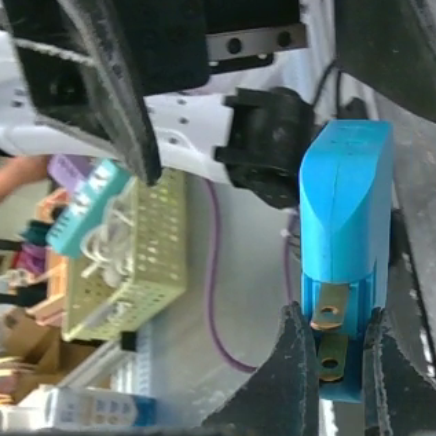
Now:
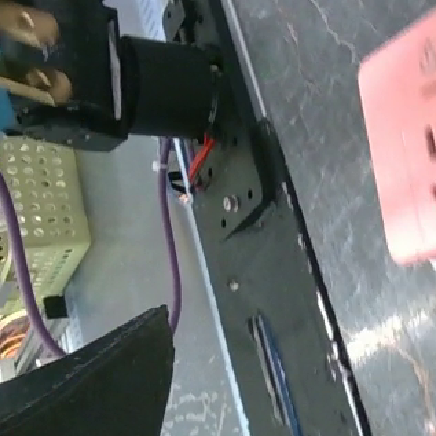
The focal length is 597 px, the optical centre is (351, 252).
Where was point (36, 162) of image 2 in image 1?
[157, 217]
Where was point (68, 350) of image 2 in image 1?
[127, 381]
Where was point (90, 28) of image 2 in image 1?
[309, 127]
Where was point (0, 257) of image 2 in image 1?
[98, 289]
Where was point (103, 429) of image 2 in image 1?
on the gripper
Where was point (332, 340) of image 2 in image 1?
[429, 363]
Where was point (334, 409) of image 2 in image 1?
hidden
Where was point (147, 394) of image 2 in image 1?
on the gripper
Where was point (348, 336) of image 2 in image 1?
out of view
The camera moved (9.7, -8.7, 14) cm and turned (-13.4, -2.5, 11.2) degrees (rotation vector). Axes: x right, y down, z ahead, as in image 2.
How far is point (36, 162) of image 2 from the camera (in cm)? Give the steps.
Same point in image 1: (157, 217)
Lens distortion: small
Corrected for the turn = (157, 217) rotated by (13.4, 2.5, -11.2) degrees = (162, 112)
Shift in x = 162 - 36 = 126 px
Pixels from centre = 162 - 351 = -189 px
Depth = (focal length * move right - pixels from centre * move ahead) / shift = (597 * 9.7 - (-189) * 14) / 126 = (5790.9 - (-2646)) / 126 = 8436.9 / 126 = 67.0 cm
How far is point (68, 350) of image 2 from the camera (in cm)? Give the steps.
Same point in image 1: (127, 381)
Lens distortion: small
Corrected for the turn = (127, 381) rotated by (13.4, 2.5, -11.2) degrees = (177, 276)
Shift in x = 177 - 68 = 109 px
Pixels from centre = 177 - 351 = -174 px
Depth = (focal length * move right - pixels from centre * move ahead) / shift = (597 * 9.7 - (-174) * 14) / 109 = (5790.9 - (-2436)) / 109 = 8226.9 / 109 = 75.5 cm
